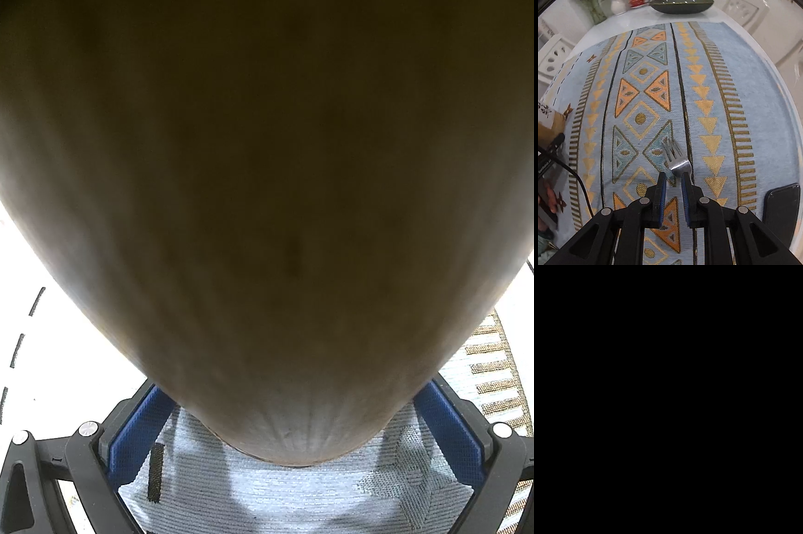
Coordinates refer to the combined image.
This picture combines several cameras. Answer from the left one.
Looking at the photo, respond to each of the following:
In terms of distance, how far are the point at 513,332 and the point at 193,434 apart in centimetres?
17.1

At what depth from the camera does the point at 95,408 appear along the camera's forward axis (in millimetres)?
109

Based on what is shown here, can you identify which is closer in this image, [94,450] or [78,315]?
[94,450]

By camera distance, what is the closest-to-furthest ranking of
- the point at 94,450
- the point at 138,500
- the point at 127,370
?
1. the point at 94,450
2. the point at 138,500
3. the point at 127,370

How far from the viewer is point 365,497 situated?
7.6 centimetres

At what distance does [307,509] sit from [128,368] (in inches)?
4.10

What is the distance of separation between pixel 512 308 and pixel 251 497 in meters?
0.170

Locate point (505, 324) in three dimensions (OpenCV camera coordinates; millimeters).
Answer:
(132, 30, 113)

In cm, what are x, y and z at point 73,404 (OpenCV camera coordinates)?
(-10.5, 6.9, 11.0)

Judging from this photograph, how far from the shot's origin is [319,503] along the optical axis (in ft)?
0.252

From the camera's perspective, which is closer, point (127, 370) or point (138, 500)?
point (138, 500)

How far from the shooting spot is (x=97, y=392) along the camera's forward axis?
11.5cm

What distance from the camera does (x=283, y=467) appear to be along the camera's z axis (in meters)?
0.089

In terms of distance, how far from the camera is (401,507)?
69 millimetres

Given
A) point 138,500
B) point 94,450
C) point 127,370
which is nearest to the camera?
point 94,450

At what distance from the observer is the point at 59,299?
0.161 m

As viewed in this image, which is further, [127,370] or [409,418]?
[127,370]

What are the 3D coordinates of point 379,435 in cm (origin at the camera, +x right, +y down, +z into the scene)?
(4.5, 6.9, 9.5)

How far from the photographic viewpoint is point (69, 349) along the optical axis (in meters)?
0.134

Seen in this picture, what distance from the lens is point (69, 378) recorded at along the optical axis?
12.0 cm

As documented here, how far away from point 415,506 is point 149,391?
11.2 centimetres

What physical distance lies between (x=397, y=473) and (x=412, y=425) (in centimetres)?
2.3

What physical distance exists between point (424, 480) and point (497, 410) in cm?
5.0
